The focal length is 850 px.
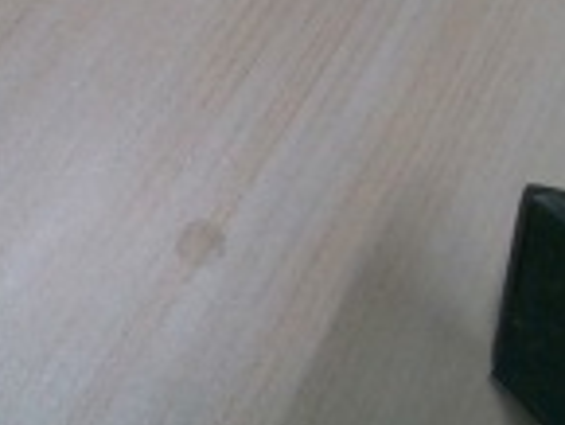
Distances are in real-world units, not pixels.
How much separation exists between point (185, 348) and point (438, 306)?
0.108 feet

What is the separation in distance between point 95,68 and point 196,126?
0.017m

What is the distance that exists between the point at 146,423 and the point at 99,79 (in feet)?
0.162

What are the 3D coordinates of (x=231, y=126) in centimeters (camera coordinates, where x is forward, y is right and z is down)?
(12.1, -0.7, -1.2)

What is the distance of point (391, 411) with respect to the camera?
0.108 m

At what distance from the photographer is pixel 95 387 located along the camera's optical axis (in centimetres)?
10.1

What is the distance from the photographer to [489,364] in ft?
0.372

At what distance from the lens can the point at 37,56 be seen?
0.392 ft

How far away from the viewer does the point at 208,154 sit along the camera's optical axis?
118 mm

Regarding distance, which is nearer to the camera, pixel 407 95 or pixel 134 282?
pixel 134 282

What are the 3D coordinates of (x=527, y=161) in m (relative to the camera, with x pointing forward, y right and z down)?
(0.128, 0.032, -0.007)

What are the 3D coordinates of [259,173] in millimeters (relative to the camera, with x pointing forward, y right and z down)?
(118, -4, -5)

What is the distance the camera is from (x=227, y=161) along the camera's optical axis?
11.8 cm

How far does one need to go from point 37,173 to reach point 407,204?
0.050 metres

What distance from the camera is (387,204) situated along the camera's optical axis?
12.1 cm

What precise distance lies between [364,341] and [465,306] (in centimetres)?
1.4

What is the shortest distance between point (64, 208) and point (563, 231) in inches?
2.30

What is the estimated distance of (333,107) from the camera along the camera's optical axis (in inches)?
4.96

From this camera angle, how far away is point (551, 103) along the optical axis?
13.4cm

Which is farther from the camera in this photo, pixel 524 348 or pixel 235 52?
pixel 235 52
